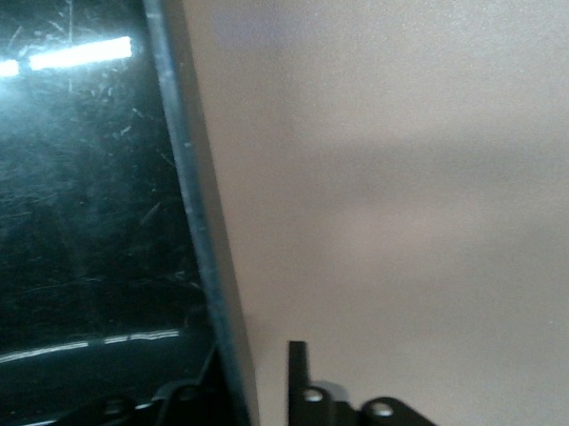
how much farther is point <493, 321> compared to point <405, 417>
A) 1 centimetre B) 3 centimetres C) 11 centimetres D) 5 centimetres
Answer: C)
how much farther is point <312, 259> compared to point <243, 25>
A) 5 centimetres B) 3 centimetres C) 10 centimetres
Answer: B)
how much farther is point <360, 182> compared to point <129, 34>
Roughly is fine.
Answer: 3 centimetres
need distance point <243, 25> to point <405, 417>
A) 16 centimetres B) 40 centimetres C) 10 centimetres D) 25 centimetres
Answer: A)
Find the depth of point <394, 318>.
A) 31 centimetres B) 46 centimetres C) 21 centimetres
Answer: C)
